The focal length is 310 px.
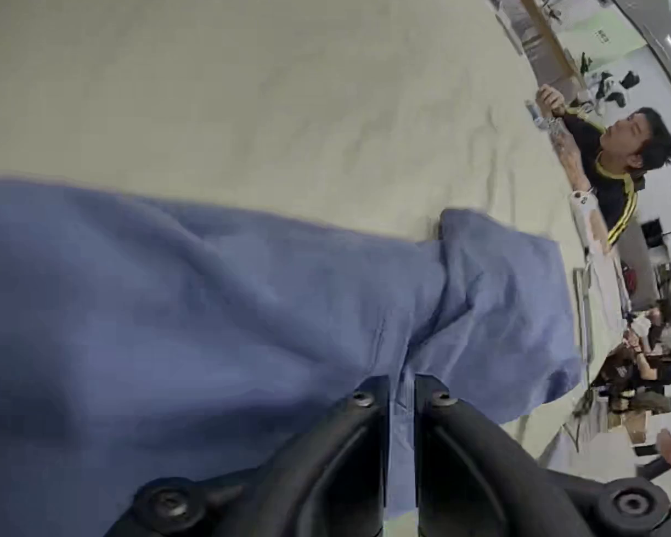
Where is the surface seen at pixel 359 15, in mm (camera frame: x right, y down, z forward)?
(10, -211, 205)

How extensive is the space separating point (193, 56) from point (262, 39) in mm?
46

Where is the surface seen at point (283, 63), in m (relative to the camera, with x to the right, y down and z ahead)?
(-0.035, -0.115, 0.153)

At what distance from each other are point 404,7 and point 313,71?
0.210 meters

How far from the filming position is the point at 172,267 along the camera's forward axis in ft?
0.346

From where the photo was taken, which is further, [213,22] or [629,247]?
[629,247]

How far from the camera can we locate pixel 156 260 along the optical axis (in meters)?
0.102

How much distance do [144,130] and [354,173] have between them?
0.369ft

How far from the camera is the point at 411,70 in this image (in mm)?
235

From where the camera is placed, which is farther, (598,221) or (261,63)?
(598,221)

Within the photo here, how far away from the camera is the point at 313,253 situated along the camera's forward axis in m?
0.143

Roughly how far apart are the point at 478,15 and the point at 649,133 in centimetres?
61.2

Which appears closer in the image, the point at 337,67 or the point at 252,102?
the point at 252,102

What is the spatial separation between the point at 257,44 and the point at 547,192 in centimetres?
47.0

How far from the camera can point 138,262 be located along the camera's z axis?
0.319 feet

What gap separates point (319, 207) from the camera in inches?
6.05

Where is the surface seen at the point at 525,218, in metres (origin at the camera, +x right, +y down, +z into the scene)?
(0.226, -0.059, 0.323)

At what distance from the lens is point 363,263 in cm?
15.7

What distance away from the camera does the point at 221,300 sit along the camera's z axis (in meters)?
0.116

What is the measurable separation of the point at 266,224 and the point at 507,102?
472 millimetres

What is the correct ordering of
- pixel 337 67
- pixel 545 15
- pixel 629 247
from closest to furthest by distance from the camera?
pixel 337 67 < pixel 545 15 < pixel 629 247

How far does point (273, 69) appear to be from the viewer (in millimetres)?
149

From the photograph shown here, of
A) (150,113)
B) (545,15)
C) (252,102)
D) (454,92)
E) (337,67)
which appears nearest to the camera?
(150,113)
